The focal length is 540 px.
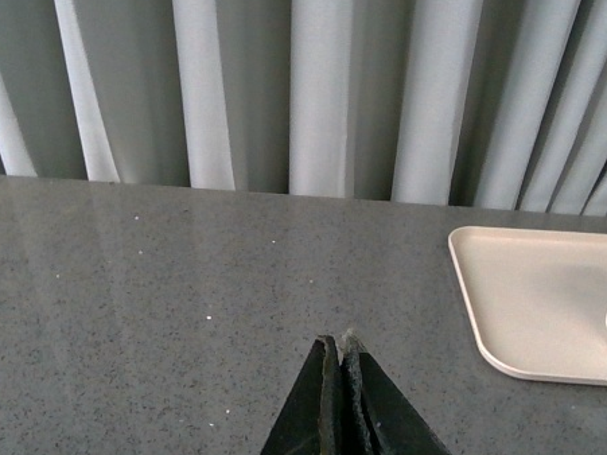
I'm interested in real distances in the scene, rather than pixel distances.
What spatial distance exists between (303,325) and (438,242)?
20.6 cm

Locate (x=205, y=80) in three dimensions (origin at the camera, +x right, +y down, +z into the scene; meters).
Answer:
(-0.111, -0.166, 0.606)

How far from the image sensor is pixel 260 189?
0.72 metres

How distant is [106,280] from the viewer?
0.52 meters

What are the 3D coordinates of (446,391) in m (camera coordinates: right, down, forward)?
(0.108, 0.124, 0.407)

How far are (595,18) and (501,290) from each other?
28.3 centimetres

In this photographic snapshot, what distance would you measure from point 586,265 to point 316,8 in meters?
0.38

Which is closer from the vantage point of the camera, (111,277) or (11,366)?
(11,366)

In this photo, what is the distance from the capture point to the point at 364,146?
0.67 m

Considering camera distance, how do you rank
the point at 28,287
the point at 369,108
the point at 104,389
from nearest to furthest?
the point at 104,389 → the point at 28,287 → the point at 369,108

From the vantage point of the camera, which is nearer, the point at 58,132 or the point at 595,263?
the point at 595,263

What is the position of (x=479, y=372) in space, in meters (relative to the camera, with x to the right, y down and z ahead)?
(0.139, 0.115, 0.426)

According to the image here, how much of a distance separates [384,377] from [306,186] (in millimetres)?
605

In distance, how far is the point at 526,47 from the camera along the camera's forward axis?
56.9 centimetres

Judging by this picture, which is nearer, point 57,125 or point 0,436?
point 0,436

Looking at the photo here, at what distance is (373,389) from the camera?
82mm

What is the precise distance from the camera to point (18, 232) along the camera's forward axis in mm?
590

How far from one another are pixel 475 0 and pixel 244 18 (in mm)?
238

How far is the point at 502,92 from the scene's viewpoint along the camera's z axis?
24.21 inches

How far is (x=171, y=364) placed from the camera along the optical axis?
16.55 inches

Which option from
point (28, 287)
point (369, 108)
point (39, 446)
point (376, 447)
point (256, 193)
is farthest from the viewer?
point (256, 193)

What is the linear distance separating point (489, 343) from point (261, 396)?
19.9 cm

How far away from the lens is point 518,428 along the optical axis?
379 mm
